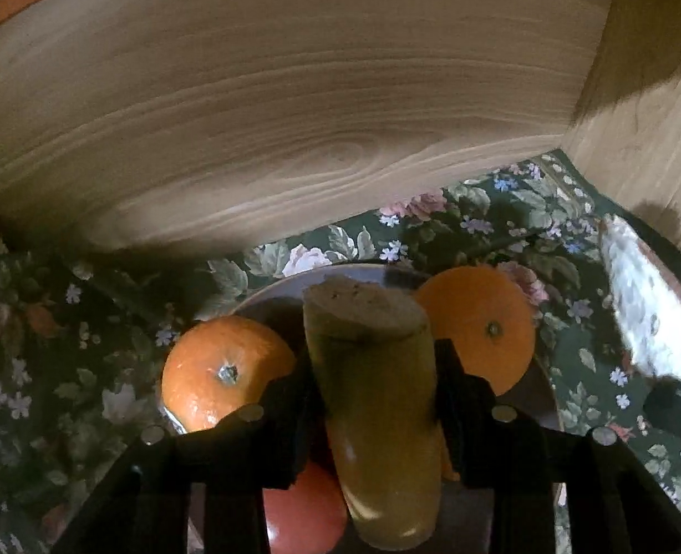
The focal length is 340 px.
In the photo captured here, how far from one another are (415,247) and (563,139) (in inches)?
10.07

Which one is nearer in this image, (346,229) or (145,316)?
(145,316)

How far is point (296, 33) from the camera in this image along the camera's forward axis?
149 millimetres

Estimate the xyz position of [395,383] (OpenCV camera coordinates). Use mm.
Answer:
(14, 27, 84)

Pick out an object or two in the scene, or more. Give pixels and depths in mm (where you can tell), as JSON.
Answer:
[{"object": "red fruit", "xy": [303, 515], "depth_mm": 97}, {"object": "dark plate", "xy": [542, 393], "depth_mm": 153}, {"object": "floral cloth", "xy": [48, 348]}]

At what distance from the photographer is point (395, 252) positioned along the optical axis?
0.235 m

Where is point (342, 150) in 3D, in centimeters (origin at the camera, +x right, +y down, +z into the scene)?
(0.0, -8.7, 22.3)

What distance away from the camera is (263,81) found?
0.539ft

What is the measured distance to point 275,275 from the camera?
8.84 inches

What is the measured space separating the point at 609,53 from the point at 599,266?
22.6 centimetres

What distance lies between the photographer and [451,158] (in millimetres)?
272

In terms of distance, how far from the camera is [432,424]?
91mm

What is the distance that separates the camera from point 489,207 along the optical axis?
0.268 meters

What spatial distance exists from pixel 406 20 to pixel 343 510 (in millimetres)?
255

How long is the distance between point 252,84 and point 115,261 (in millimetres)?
147

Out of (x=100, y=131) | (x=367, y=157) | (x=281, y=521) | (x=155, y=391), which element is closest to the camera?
(x=281, y=521)

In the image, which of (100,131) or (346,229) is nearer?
(100,131)

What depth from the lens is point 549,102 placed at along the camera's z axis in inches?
10.27
